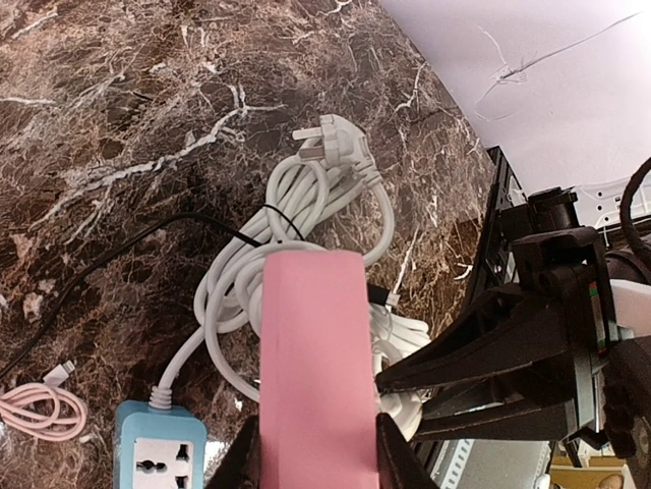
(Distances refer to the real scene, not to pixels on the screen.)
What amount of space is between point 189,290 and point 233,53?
21.1 centimetres

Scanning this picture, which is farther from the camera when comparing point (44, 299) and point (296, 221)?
point (296, 221)

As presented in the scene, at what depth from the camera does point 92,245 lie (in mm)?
181

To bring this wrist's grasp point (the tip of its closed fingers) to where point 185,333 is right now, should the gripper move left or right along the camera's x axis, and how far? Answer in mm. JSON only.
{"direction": "left", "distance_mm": 86}

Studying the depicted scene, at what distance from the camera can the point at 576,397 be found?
10.2 cm

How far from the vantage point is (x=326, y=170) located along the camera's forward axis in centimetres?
22.3

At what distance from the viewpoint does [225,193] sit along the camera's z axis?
0.245 metres

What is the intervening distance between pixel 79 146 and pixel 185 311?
130 mm

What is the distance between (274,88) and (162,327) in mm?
225

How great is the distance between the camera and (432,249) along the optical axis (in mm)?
391

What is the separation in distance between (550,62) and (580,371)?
614 mm

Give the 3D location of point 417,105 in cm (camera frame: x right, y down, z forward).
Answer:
(14.1, -19.7, 45.0)

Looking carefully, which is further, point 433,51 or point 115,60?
point 433,51

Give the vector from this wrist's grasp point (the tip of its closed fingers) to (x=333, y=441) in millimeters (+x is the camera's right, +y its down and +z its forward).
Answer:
(2, -6, -16)

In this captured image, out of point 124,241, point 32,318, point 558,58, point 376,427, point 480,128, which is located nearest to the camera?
point 376,427

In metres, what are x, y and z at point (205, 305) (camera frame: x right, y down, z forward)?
(-0.069, 0.037, 0.209)

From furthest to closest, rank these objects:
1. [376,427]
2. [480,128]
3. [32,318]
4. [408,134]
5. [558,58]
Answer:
[480,128] → [558,58] → [408,134] → [32,318] → [376,427]

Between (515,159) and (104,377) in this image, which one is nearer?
(104,377)

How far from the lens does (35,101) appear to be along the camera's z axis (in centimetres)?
16.6

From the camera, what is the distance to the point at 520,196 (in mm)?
641

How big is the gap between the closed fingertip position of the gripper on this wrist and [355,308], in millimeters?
38

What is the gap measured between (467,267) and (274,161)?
300 mm

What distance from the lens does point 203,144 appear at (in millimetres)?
242

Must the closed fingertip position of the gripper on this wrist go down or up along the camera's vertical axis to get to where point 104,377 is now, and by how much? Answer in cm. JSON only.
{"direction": "down", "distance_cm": 2.3}

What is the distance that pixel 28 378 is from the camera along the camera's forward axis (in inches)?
5.52

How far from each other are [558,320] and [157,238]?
0.720 ft

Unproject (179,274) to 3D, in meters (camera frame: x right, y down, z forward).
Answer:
(-0.088, 0.018, 0.213)
